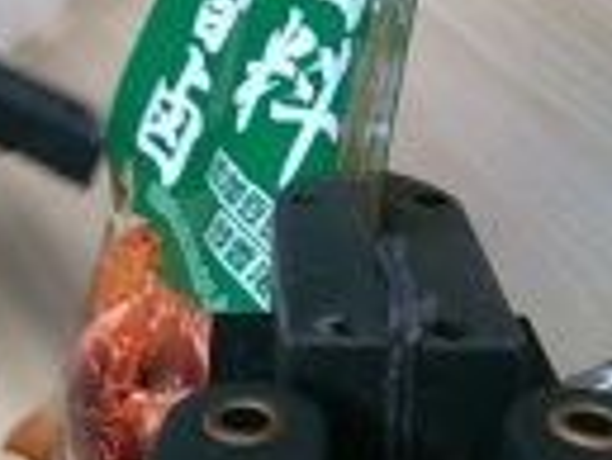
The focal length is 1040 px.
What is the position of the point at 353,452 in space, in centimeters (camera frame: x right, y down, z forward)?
(0.3, 1.7, 7.9)

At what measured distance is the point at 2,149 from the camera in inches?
10.13

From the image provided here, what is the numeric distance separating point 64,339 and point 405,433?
0.221 metres

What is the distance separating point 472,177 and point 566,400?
205mm

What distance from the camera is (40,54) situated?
34.8 centimetres

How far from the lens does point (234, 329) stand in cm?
9.2

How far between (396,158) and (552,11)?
0.064 meters

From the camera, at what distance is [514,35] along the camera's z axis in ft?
0.972

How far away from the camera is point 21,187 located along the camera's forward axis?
1.047 feet

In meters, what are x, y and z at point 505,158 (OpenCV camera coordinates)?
(0.052, -0.019, 0.277)

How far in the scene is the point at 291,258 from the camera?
0.296 ft

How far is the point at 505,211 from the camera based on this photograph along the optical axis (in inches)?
10.59

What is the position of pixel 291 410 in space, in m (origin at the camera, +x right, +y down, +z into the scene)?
(-0.001, 0.012, 0.072)

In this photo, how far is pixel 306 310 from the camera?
0.269 ft

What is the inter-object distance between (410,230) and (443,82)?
20.6 cm

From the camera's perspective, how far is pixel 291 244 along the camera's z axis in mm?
93

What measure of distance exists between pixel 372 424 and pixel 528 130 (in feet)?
0.695
